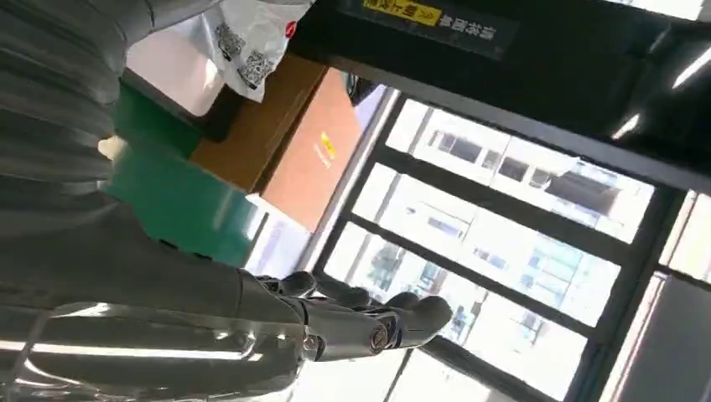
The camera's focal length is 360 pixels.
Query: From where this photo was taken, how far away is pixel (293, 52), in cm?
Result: about 45 centimetres
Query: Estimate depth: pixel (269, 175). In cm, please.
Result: about 41 centimetres
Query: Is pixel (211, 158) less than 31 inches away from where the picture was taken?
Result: yes
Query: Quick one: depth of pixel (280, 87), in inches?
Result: about 17 inches
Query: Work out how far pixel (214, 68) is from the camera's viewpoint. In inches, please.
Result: about 14 inches
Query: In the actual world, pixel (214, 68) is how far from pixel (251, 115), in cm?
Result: about 8 centimetres
